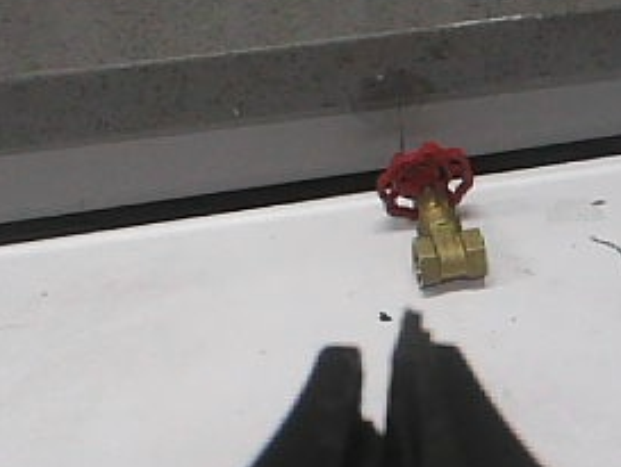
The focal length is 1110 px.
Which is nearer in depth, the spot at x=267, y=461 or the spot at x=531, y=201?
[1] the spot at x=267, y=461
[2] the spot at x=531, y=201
[1]
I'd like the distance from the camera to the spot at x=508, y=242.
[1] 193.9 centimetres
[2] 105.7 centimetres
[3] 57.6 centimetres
[3]
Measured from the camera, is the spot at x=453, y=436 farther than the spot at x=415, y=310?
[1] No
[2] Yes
[1]
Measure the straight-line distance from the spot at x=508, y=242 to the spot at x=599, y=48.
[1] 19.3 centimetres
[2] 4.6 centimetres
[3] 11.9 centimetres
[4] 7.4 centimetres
[3]
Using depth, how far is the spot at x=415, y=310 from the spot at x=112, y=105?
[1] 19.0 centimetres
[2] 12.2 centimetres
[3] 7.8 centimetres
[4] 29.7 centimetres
[1]
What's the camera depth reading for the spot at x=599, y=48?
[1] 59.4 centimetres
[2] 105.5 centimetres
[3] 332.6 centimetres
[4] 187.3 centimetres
[1]
